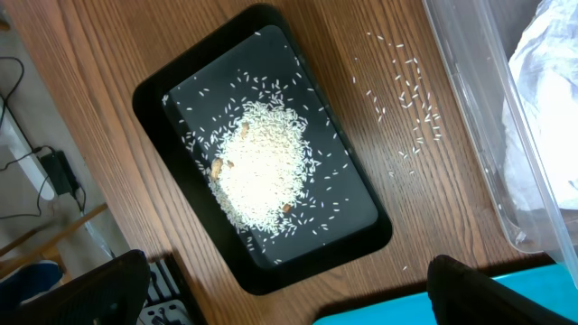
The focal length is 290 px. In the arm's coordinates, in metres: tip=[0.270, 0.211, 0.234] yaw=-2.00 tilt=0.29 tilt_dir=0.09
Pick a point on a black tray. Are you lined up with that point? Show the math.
Black tray: at (239, 53)
Going straight down, the gripper lands at: (320, 151)
Gap right in the picture ≈ -0.092 m
Gap up in the picture ≈ 0.104 m
Picture right, in the arm's axes = (cos(yaw), sin(yaw)) = (cos(-2.00), sin(-2.00)) = (-0.416, -0.909)
Picture up, in the arm's axes = (-sin(yaw), cos(yaw)) = (0.909, -0.416)
Move = gap right · picture right + gap up · picture up = -0.092 · (-0.416, -0.909) + 0.104 · (0.909, -0.416) = (0.133, 0.040) m
New position = tip + move = (0.270, 0.211) + (0.133, 0.040) = (0.403, 0.251) m
Distance to move = √(0.133² + 0.040²) = 0.139 m
Lined up (within 0.02 m)? 0.139 ≥ 0.02, so no
